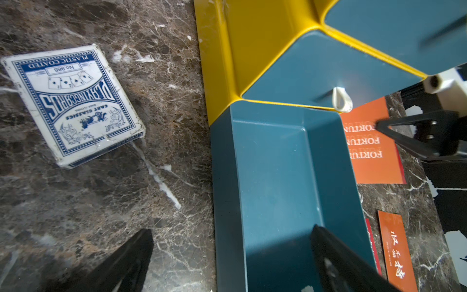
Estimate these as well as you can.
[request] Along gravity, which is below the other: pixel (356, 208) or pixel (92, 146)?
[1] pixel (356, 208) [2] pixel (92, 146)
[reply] [2]
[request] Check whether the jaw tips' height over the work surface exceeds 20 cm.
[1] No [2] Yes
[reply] [1]
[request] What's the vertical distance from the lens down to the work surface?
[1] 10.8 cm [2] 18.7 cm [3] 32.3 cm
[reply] [2]
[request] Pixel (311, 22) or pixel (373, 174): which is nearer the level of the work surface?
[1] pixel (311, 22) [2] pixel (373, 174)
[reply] [2]
